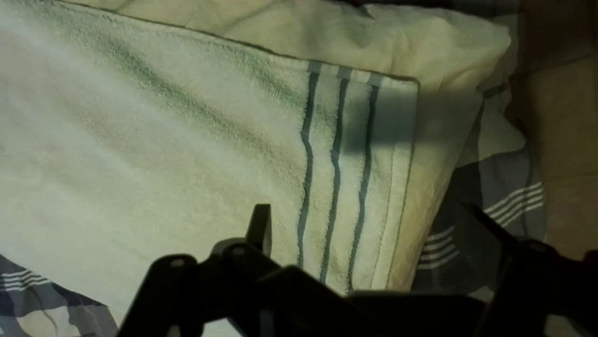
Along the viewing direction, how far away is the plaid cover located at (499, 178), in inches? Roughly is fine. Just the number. 14
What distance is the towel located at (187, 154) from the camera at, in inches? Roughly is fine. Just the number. 12
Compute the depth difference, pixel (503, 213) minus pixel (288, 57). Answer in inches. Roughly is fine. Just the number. 4
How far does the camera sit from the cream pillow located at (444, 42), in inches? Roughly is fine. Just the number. 10
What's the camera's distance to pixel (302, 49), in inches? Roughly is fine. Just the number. 10
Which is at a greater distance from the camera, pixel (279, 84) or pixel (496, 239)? pixel (279, 84)
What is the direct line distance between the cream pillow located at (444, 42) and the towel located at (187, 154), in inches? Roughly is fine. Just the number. 9
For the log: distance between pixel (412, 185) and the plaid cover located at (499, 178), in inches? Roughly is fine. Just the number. 5
